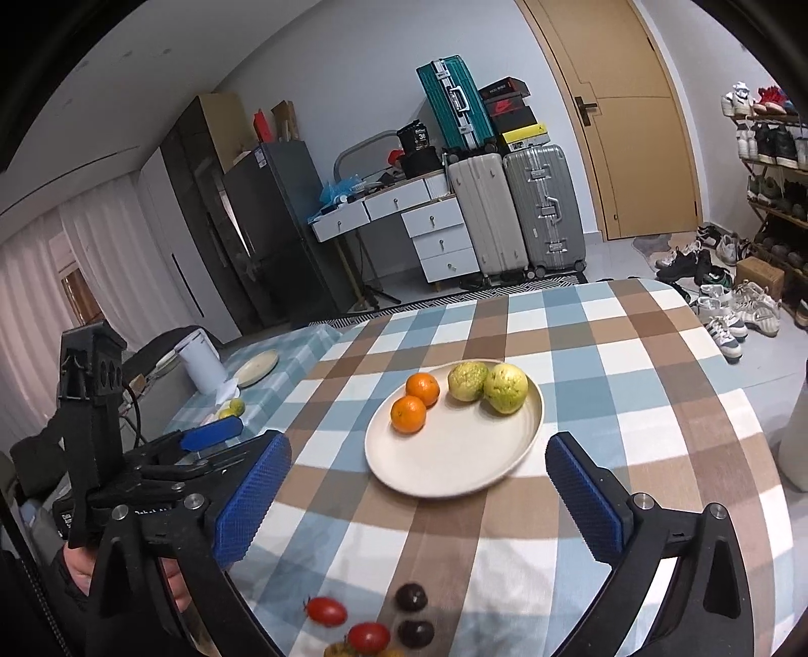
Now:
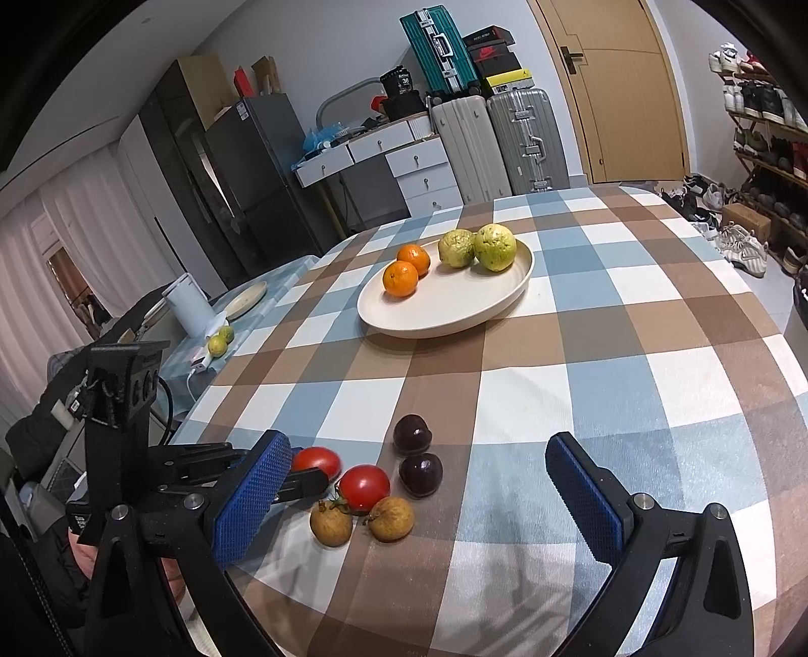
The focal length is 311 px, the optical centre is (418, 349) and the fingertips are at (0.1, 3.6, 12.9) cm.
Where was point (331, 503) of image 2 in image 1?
[341, 647]
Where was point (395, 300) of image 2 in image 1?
[402, 436]
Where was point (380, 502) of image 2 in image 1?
[381, 652]
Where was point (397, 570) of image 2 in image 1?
out of view
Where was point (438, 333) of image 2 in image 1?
[440, 497]
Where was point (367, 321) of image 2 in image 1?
[373, 469]
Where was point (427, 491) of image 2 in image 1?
[420, 645]
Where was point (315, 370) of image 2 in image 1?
[324, 500]
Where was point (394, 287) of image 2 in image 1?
[401, 424]
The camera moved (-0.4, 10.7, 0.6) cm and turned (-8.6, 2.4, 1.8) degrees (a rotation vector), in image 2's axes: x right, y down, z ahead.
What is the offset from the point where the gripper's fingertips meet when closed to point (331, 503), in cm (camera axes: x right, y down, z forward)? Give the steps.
In image 1: (341, 647)
Lens distortion: too large to triangulate
Estimated depth ≈ 17.0 cm
Right of the camera ≈ -5.4 cm
Down from the camera ≈ 9.5 cm
Offset = (right, down, depth) - fingertips = (-5.4, 9.5, 17.0) - (0.1, 3.6, 12.9) = (-5.5, 5.9, 4.1) cm
Is that point where the fingertips would close? no
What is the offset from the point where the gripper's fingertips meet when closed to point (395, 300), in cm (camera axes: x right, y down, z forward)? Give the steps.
In image 1: (402, 436)
Lens distortion: small
Corrected for the turn = (402, 436) rotated by (8.6, -2.4, -1.8) degrees = (392, 388)
Shift in y = 388 - 300 = 88 px
Pixels from centre = 388 - 349 = 39 px
Depth = (focal length × move down - pixels from centre × move ahead) / shift = (311 × 10.7 - 39 × 0.6) / 88 = (3327.7 - 23.4) / 88 = 3304.3 / 88 = 37.5 cm
Right of the camera = (x - centre x) × depth / focal length = (395 - 418) × 37.5 / 311 = -2.8 cm
Down from the camera = (y - centre y) × depth / focal length = (300 - 349) × 37.5 / 311 = -5.9 cm
Offset = (right, down, depth) - fingertips = (-2.8, -5.9, 37.5) - (0.1, 3.6, 12.9) = (-2.9, -9.5, 24.6) cm
Is that point where the fingertips would close? no
